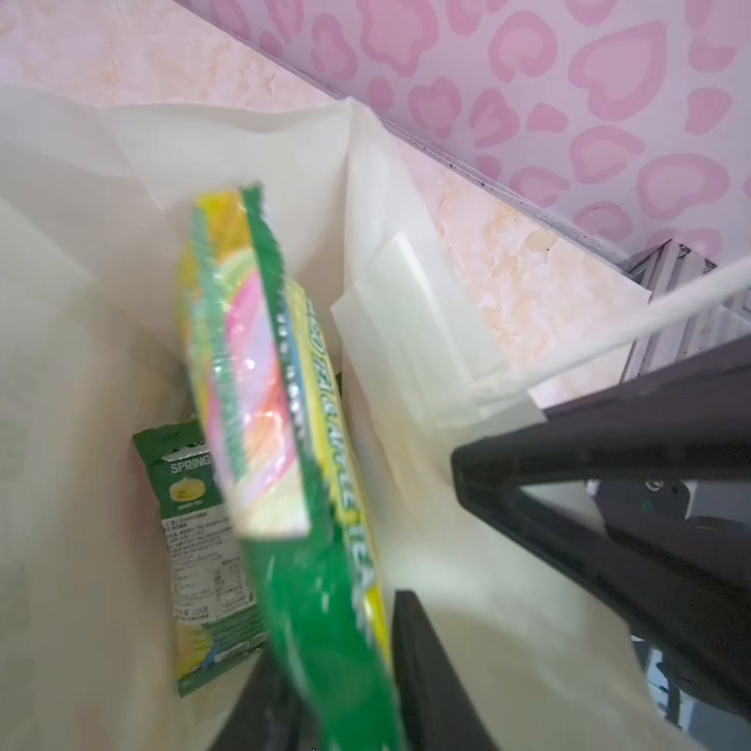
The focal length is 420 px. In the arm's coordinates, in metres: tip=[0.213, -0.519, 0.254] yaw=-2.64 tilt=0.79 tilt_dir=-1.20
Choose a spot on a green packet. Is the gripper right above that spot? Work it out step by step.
Green packet: at (218, 619)
Where the gripper would land: (353, 612)
Gap right in the picture ≈ -0.051 m
Gap up in the picture ≈ -0.029 m
Picture right, in the arm's axes = (cos(yaw), sin(yaw)) = (cos(-2.64), sin(-2.64)) = (-0.877, -0.481)
Picture up, in the arm's axes = (-sin(yaw), cos(yaw)) = (0.481, -0.877)
Move = gap right · picture right + gap up · picture up = -0.051 · (-0.877, -0.481) + (-0.029) · (0.481, -0.877) = (0.031, 0.050) m
Target = tip + move = (0.213, -0.519) + (0.031, 0.050) = (0.244, -0.469) m
Length of the move = √(0.031² + 0.050²) = 0.059 m
Lined up (within 0.02 m)? 0.059 ≥ 0.02, so no
